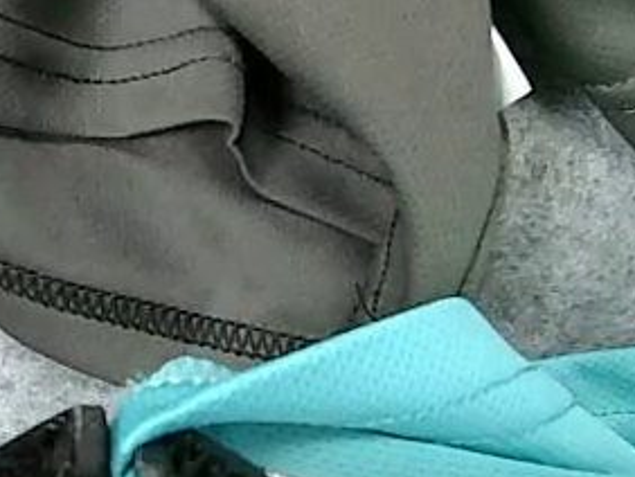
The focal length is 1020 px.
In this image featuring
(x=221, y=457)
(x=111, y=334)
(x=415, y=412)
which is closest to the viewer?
(x=221, y=457)

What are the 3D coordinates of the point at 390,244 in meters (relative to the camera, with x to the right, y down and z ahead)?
(0.012, 0.001, 0.177)

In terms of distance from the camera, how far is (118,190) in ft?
0.603

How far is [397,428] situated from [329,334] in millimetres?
42

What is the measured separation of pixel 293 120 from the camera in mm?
189

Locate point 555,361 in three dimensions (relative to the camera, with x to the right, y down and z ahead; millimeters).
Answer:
(39, 21, 179)

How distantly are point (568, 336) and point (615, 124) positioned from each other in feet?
0.126

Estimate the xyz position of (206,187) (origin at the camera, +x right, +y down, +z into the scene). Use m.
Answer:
(-0.020, -0.009, 0.187)

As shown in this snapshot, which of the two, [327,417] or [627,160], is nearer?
[327,417]

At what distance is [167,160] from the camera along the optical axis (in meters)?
0.186

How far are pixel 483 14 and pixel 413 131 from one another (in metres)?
0.019

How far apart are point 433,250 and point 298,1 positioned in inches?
1.74

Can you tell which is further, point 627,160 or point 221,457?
point 627,160

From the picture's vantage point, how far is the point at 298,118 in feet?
0.619

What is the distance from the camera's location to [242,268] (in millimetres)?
187

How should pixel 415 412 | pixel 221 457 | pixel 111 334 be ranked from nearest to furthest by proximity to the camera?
pixel 221 457
pixel 415 412
pixel 111 334

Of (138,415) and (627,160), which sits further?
(627,160)

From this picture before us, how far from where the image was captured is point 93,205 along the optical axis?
7.15 inches

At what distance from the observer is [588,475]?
0.516 feet

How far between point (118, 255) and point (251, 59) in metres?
0.042

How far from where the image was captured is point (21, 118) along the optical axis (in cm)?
17.2

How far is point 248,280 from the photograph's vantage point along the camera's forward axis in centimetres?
18.8

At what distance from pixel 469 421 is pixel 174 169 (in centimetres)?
7.1
